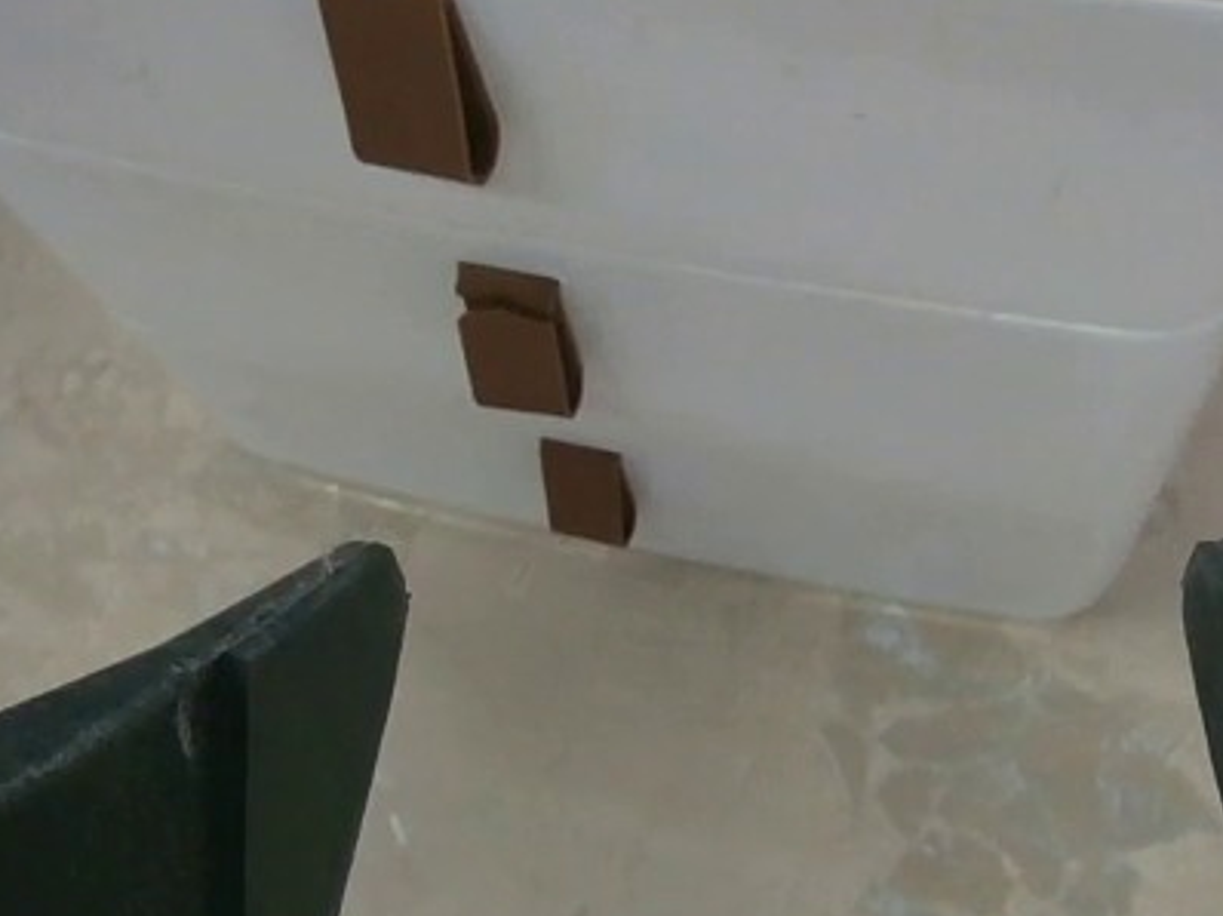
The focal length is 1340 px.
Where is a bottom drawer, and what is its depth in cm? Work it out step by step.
Pixel: (911, 453)
Opposite edges: (122, 318), (1165, 472)
Span in the image = √((1165 - 122)² + (472 - 318)²) = 1054 px
Physical span ≈ 24.9 cm
Distance = focal length · physical span / span in the image = 1340 · 24.9 / 1054 = 31.7 cm
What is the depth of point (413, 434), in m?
0.342
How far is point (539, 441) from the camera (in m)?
0.325
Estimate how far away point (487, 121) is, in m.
0.216
